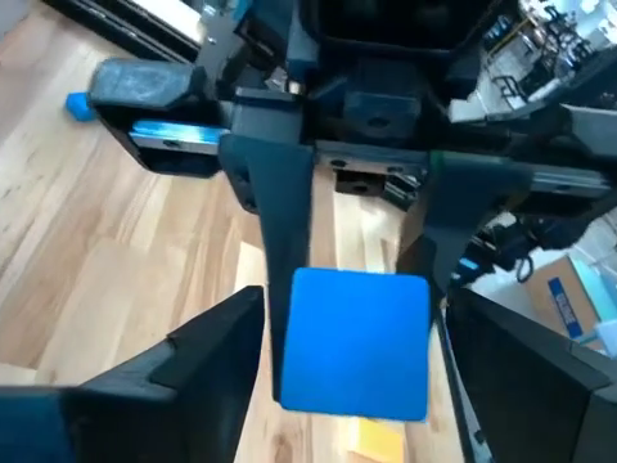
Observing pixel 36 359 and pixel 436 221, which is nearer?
pixel 436 221

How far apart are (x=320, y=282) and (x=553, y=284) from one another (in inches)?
127.45

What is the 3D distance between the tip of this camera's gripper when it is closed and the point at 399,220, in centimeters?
59.0

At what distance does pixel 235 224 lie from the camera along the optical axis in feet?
1.503

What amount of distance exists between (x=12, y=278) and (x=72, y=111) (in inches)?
7.13

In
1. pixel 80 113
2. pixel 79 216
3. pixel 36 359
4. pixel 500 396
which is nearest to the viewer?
pixel 500 396

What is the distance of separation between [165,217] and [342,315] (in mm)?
349

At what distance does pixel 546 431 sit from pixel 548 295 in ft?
10.608

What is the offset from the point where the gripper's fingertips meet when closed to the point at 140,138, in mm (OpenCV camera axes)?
(-73, -53, 39)

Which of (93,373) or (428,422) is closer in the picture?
(93,373)

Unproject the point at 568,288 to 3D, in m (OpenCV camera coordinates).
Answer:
(1.766, 0.388, 2.728)

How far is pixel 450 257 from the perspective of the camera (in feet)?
0.502

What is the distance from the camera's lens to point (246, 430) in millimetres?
341

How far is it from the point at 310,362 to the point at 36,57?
0.467 meters

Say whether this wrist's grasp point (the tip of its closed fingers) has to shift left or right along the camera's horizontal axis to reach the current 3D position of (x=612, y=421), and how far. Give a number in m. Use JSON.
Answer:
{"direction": "right", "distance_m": 0.026}

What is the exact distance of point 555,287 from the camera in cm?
279.7

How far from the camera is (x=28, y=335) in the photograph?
0.942ft

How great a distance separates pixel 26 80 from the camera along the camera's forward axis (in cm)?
39.5

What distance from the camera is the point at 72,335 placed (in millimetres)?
303

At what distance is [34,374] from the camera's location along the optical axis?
0.276 metres

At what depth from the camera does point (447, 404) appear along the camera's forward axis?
1.669 feet

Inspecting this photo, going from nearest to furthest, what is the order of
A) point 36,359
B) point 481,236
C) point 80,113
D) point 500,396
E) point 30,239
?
1. point 500,396
2. point 36,359
3. point 30,239
4. point 80,113
5. point 481,236

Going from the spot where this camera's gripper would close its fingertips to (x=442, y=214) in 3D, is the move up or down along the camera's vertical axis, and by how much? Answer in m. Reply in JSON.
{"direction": "up", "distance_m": 0.027}

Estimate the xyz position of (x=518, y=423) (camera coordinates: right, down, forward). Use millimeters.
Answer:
(39, 35, 74)

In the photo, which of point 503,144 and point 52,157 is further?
point 52,157

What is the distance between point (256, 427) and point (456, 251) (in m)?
0.268

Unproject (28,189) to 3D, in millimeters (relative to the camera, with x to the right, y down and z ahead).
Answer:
(-224, -33, 341)
